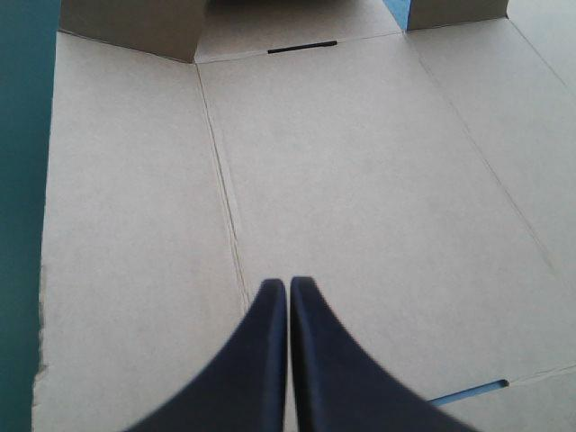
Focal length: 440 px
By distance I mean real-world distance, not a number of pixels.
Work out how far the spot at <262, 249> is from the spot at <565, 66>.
roughly 296 millimeters
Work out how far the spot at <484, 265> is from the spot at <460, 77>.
roughly 157 millimeters
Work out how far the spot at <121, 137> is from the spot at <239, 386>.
roughly 249 millimeters
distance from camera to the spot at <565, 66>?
roughly 362 millimeters
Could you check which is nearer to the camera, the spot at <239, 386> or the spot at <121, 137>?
the spot at <239, 386>
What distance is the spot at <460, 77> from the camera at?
roughly 343 millimeters
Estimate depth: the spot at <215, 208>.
roughly 263 millimeters
